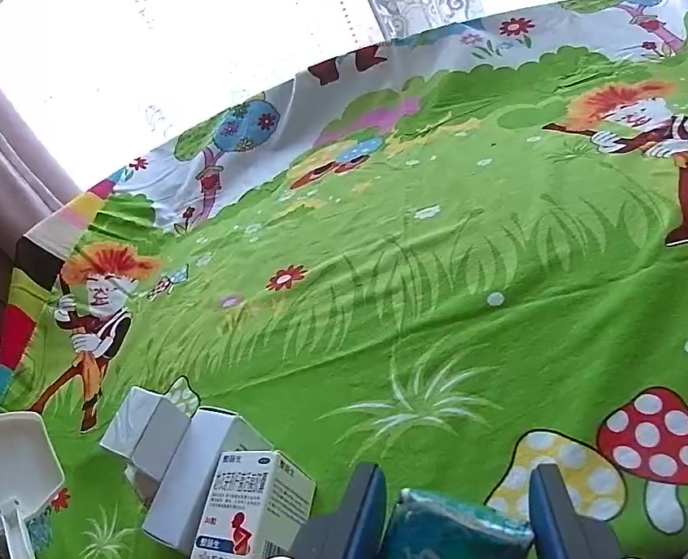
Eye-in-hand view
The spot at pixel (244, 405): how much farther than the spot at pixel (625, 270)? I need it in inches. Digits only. 2.8
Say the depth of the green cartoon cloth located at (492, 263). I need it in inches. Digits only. 12.5
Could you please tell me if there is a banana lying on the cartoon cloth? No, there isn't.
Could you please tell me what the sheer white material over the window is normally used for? Softening daylight and giving privacy.
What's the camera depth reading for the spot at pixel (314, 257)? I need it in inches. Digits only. 16.7
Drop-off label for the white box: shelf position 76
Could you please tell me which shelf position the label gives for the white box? The label gives shelf position 76.
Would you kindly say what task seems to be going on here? The gripper seems to be picking up or placing a teal packaged item on the cartoon cloth.
